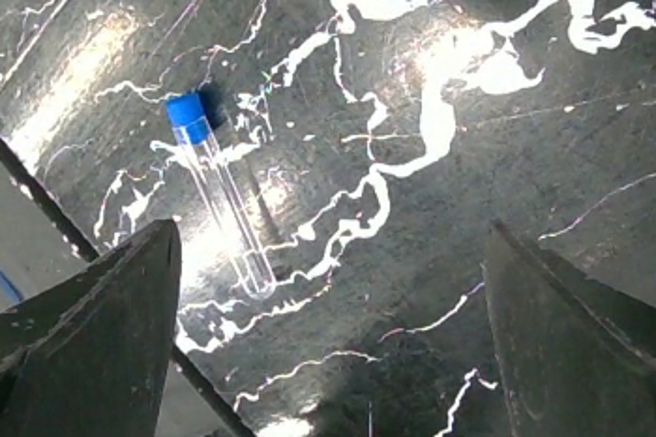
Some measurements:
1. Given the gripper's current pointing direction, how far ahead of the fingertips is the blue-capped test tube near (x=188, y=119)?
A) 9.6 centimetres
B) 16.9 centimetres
A
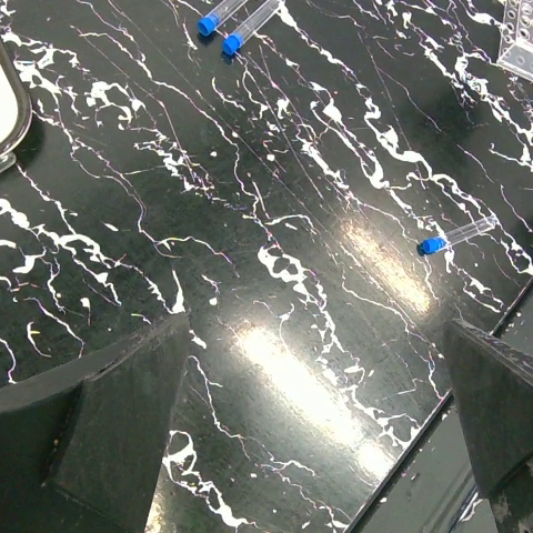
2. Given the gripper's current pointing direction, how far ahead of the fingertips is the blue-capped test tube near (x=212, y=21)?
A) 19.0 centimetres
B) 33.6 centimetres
B
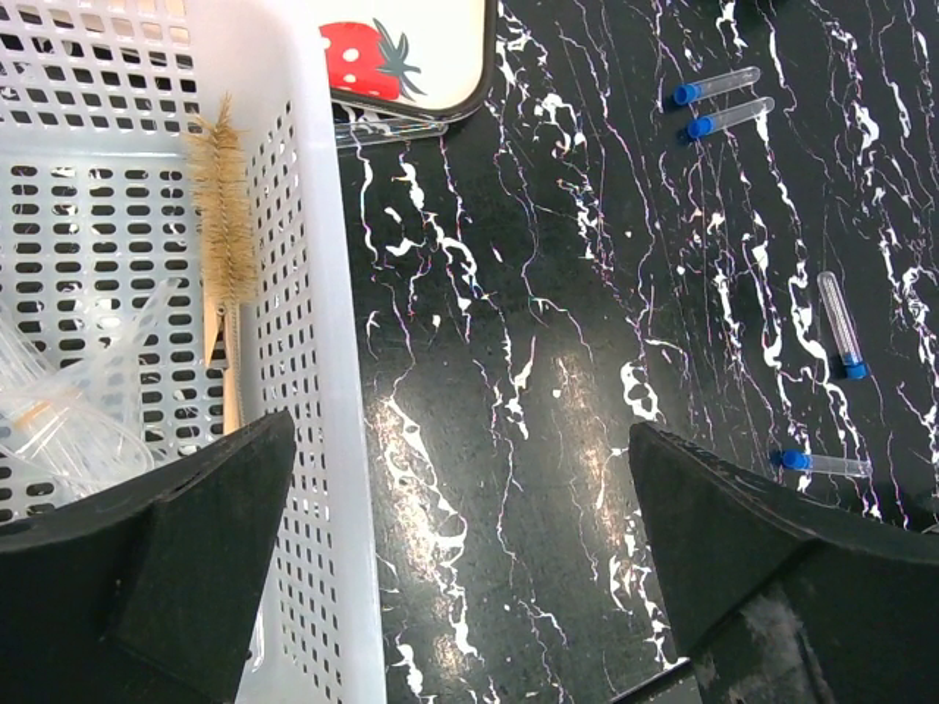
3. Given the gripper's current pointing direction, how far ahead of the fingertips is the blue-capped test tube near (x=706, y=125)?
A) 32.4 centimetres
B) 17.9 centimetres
A
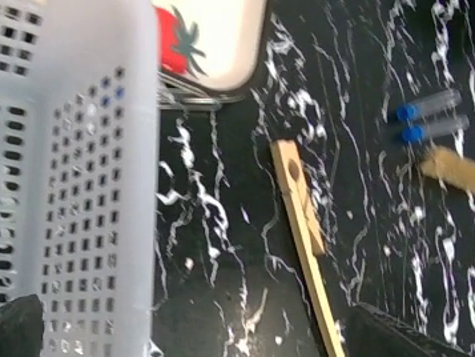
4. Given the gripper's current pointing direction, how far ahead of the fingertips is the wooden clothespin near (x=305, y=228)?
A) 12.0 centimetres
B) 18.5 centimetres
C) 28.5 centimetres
B
